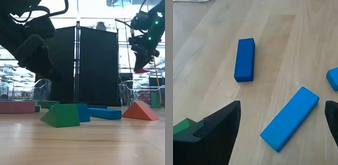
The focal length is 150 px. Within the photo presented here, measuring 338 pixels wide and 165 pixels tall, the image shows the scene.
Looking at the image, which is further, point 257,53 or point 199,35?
point 199,35

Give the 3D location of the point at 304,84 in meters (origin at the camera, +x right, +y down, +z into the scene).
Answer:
(0.065, 0.003, 0.190)

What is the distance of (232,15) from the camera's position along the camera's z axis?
30.2cm

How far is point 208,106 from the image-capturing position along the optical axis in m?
0.207

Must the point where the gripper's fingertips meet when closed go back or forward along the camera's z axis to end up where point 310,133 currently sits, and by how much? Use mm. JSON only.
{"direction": "forward", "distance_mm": 51}

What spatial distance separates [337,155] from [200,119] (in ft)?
0.548

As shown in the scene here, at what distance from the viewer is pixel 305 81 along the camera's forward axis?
193mm

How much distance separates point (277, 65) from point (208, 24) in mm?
179

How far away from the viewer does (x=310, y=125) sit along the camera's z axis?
16.3cm

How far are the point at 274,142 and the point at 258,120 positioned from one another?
0.124 ft

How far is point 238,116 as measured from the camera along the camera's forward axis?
0.102 m

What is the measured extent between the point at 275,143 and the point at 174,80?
18.7 cm

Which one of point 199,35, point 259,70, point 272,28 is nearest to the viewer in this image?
point 259,70

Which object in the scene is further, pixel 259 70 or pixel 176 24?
pixel 176 24

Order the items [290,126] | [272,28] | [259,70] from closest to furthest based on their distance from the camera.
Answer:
1. [290,126]
2. [259,70]
3. [272,28]

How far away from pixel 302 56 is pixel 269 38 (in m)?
0.065

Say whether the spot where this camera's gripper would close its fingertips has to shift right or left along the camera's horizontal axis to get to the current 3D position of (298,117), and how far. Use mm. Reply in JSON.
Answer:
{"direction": "right", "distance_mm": 27}

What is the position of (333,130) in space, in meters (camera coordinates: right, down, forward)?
(0.050, 0.031, 0.091)

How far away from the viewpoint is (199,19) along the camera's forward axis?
319mm

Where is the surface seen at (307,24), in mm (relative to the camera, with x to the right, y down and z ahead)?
(89, -99, 245)

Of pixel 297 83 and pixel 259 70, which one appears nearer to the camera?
pixel 297 83

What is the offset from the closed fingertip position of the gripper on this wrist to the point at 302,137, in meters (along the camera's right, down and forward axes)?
(0.032, 0.040, 0.051)

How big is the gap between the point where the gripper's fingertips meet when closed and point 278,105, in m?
0.077

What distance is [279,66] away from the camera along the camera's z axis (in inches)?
8.42

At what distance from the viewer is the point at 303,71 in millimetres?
200

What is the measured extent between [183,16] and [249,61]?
22.6 cm

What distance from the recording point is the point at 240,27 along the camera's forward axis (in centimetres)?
27.7
